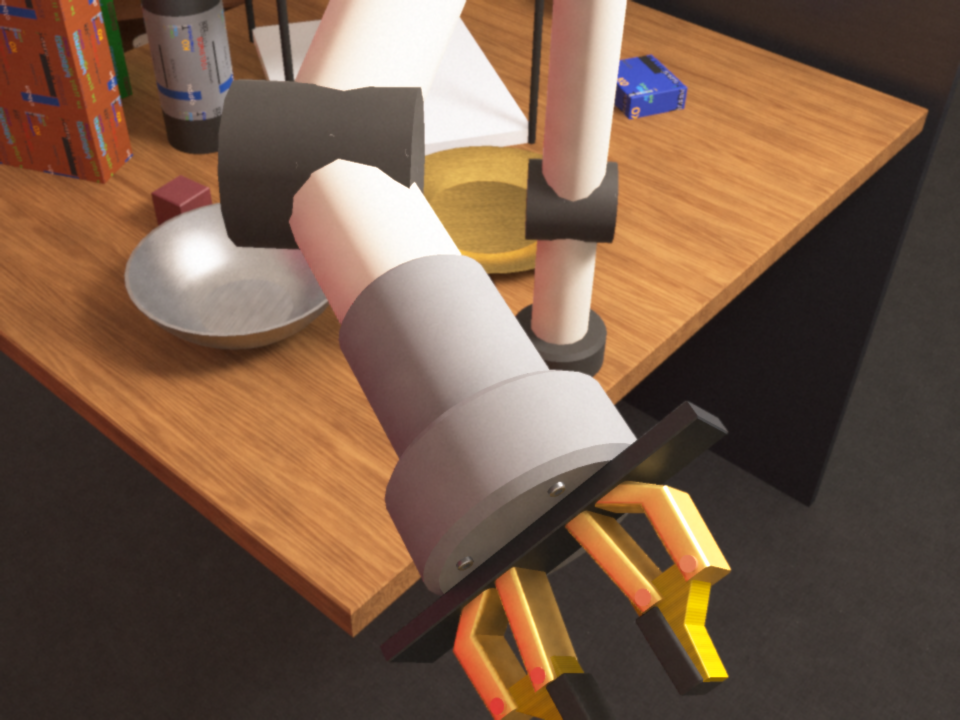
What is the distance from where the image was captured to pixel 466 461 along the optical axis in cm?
29.4

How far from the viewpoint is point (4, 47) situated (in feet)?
3.354

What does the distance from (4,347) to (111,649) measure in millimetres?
701

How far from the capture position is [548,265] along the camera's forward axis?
83.6 cm

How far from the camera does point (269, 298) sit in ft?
3.173

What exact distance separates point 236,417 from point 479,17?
2.404 ft

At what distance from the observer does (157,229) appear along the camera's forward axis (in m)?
0.956

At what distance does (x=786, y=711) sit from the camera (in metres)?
1.462

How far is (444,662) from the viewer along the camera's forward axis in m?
1.506

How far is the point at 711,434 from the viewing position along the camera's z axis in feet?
0.993

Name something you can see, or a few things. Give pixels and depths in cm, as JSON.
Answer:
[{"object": "cube", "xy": [179, 198], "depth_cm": 101.8}]

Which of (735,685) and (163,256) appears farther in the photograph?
(735,685)

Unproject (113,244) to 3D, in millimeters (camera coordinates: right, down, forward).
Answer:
(-340, -107, 1027)

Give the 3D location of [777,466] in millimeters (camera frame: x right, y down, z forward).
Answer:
(462, 165, 1721)

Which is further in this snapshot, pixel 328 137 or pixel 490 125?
pixel 490 125

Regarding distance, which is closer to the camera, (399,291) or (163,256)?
(399,291)

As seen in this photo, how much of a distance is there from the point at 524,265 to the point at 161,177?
391 mm

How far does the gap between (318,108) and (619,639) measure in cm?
128.2
